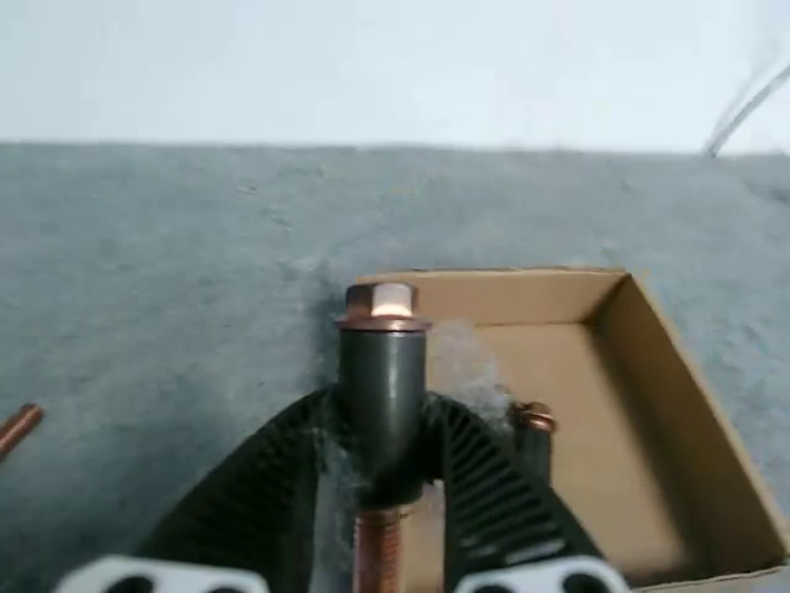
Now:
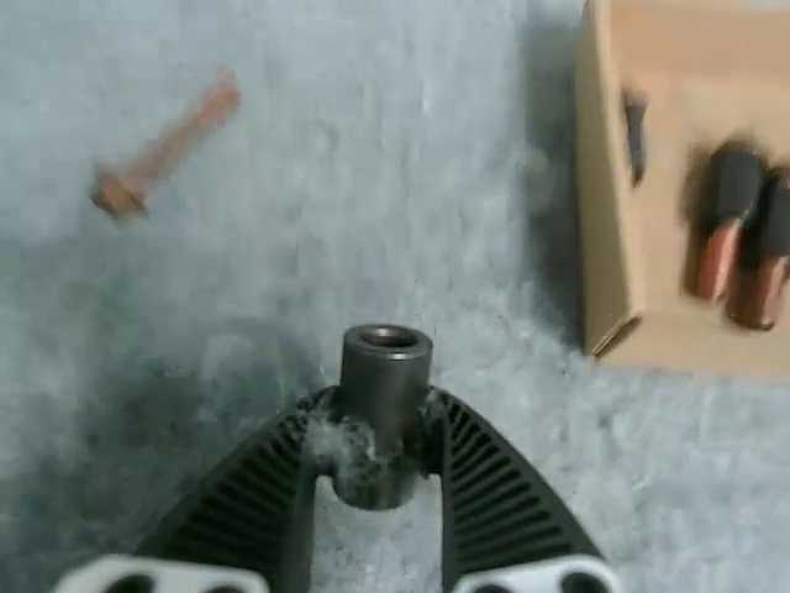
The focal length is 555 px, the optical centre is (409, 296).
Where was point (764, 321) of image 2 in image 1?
hidden
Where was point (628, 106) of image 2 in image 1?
hidden
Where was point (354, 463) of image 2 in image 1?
moved
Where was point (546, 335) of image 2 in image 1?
out of view
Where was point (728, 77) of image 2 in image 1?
[481, 330]
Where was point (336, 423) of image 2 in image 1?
moved
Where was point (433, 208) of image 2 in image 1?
hidden
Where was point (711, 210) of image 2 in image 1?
hidden
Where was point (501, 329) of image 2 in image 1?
out of view
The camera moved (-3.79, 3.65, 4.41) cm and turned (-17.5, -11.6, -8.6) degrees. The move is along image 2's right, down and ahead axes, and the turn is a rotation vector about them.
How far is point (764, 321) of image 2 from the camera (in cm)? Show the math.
Same point in image 1: hidden, so can't triangulate
Depth by eye ≈ 19.2 cm
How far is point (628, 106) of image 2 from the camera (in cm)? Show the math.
Same point in image 1: hidden, so can't triangulate
Depth by eye ≈ 22.4 cm
